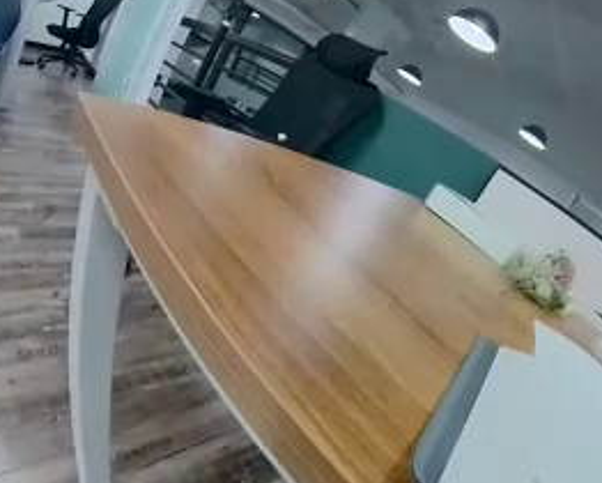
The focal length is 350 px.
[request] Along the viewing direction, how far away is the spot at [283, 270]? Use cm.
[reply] Close to 21 centimetres.
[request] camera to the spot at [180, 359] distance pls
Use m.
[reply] About 1.11 metres.
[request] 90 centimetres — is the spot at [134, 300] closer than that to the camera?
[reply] No
